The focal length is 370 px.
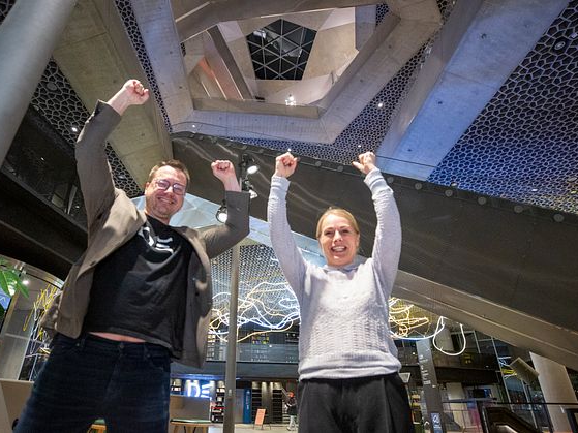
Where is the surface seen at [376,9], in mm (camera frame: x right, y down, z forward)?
(2149, -5134, 9436)

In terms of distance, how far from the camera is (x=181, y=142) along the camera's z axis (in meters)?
7.34

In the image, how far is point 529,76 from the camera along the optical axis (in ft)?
18.9

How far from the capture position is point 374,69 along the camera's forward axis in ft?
26.0

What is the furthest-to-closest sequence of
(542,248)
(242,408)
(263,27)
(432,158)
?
(242,408)
(263,27)
(432,158)
(542,248)

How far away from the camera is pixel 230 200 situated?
1.75 meters

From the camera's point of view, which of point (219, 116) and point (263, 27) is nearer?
point (219, 116)

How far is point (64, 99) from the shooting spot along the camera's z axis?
5.92m

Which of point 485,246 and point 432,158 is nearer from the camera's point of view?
point 485,246

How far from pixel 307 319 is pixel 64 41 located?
533 centimetres

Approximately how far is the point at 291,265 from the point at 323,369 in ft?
1.56

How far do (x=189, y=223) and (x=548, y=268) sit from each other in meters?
7.69

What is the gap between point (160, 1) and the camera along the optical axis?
5.86 m

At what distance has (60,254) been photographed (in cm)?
777

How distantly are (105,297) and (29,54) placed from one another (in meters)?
0.78

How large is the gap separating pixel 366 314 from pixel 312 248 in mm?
5034

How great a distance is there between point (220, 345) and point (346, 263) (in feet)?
71.2

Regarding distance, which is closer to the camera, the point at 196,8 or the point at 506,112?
the point at 506,112

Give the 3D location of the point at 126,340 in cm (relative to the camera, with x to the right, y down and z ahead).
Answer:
(-54, 41, 118)

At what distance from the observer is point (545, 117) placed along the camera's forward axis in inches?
253

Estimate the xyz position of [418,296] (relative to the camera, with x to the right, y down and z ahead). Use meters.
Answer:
(1.86, 1.16, 5.58)

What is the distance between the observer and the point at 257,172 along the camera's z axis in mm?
6387

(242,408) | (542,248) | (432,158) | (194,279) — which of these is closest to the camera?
(194,279)
